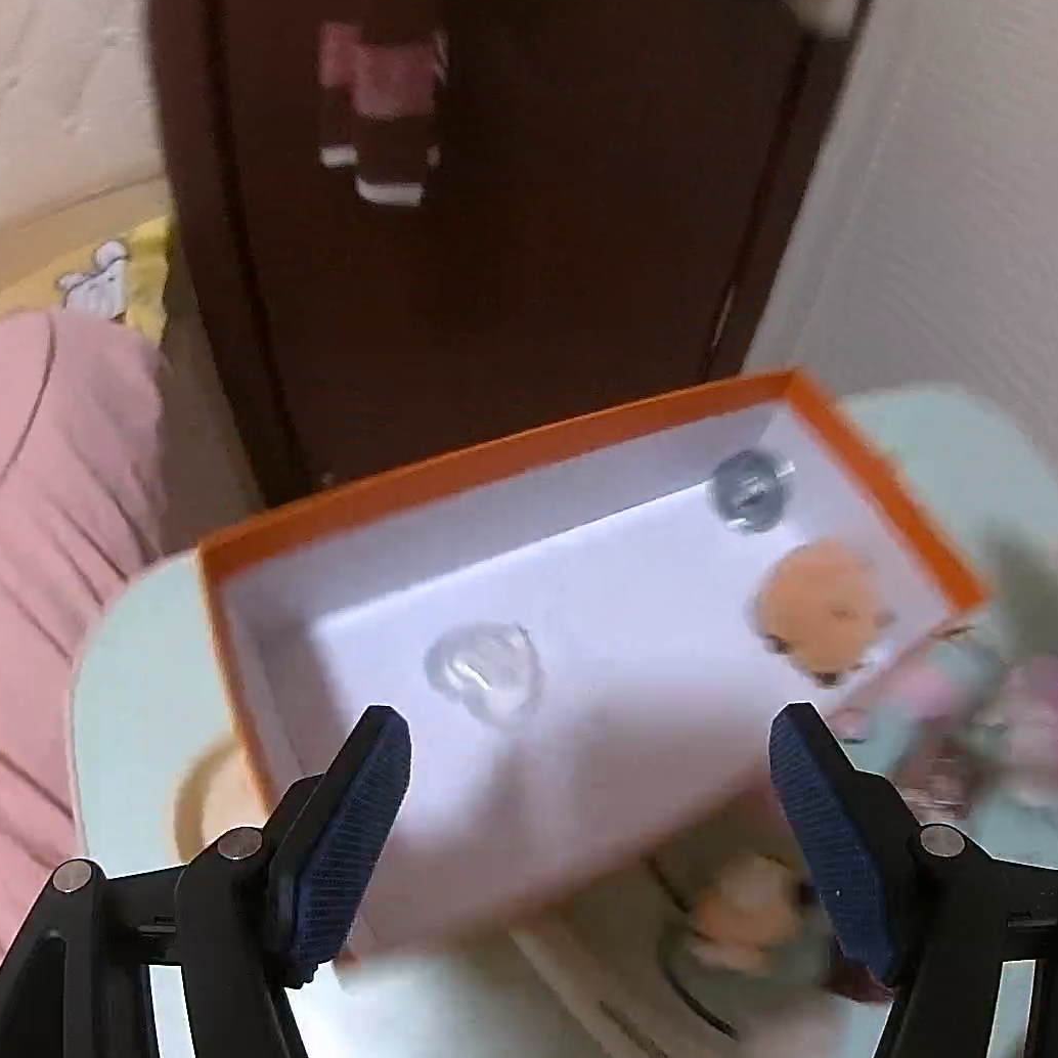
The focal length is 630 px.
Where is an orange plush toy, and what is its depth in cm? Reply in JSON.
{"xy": [827, 618], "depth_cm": 22.4}
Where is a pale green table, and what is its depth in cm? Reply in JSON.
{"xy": [131, 674], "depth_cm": 20.0}
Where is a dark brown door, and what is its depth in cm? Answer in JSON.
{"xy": [489, 214], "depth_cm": 65.5}
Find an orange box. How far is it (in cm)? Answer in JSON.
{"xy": [489, 465], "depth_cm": 20.1}
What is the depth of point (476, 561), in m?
0.24
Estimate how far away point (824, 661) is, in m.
0.22
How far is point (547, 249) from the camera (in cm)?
72.3
